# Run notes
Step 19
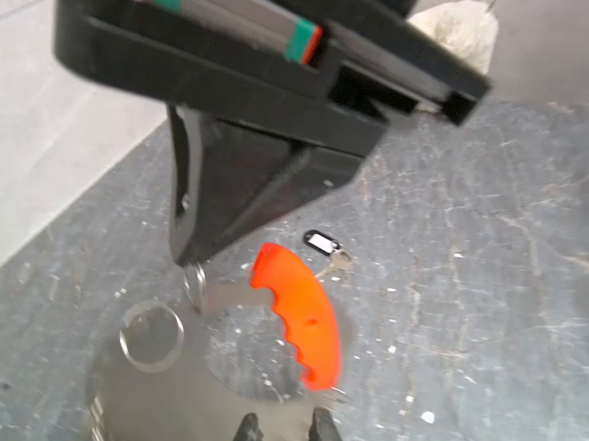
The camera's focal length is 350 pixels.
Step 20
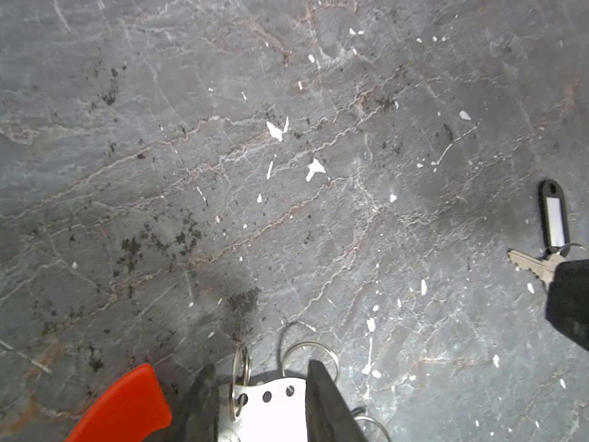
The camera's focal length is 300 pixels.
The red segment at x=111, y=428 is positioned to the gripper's left.
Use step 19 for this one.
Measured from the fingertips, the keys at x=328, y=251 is 30 centimetres away.
